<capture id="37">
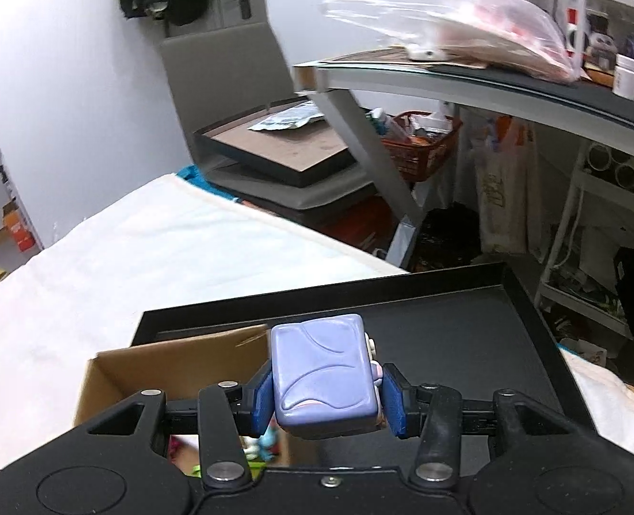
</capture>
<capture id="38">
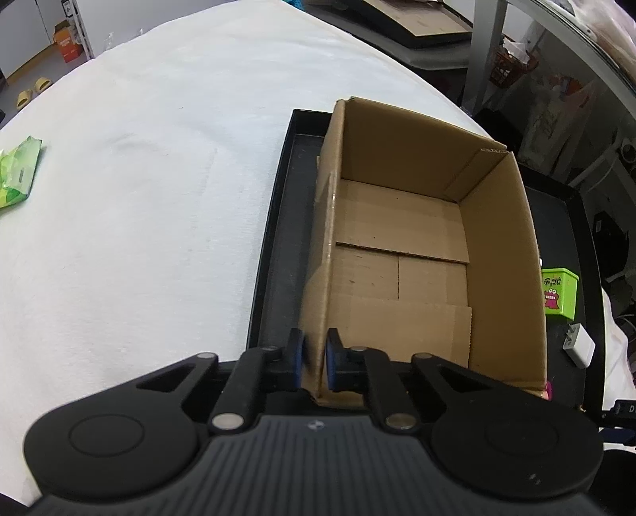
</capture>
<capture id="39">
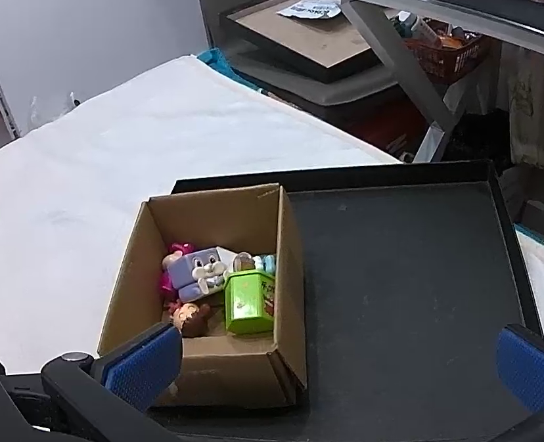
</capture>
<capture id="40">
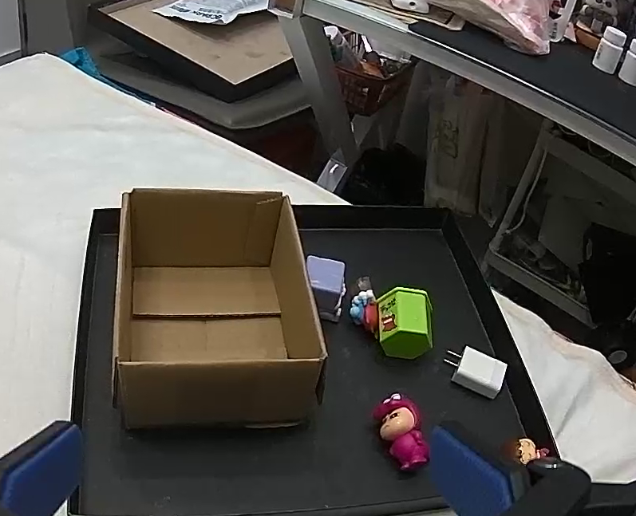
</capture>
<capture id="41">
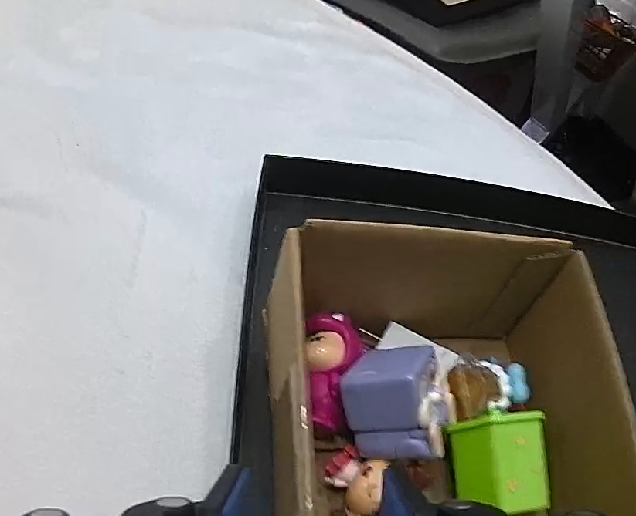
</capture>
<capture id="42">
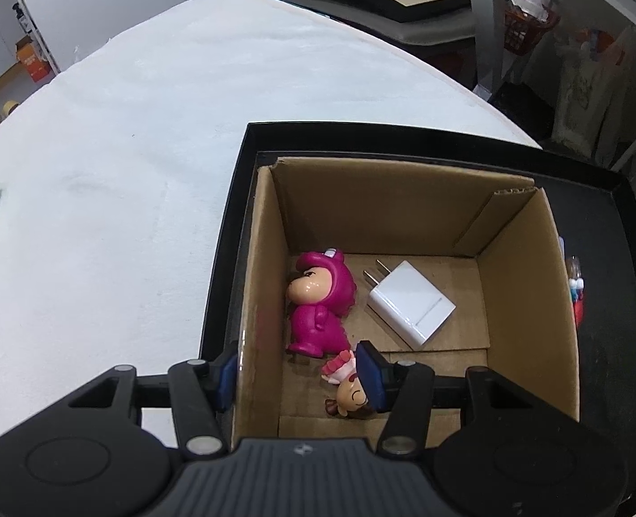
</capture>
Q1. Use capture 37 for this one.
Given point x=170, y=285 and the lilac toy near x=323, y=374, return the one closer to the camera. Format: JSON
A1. {"value": "lilac toy near x=323, y=374"}

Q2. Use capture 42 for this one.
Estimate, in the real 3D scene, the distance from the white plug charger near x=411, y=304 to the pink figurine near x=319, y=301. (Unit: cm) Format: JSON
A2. {"value_cm": 5.5}

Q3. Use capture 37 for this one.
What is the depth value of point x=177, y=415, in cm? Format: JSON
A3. {"value_cm": 8.4}

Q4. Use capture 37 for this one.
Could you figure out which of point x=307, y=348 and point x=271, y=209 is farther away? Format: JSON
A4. {"value": "point x=271, y=209"}

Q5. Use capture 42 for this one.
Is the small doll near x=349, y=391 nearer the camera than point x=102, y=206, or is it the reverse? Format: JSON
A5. {"value": "small doll near x=349, y=391"}

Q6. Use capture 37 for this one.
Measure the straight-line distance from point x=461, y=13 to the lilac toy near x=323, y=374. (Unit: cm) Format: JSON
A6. {"value_cm": 36.4}

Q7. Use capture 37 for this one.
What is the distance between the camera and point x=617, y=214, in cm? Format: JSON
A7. {"value_cm": 54.7}

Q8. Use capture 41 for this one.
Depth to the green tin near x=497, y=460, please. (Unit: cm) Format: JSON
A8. {"value_cm": 24.0}

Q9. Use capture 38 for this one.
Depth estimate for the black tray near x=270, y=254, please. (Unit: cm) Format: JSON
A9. {"value_cm": 23.1}

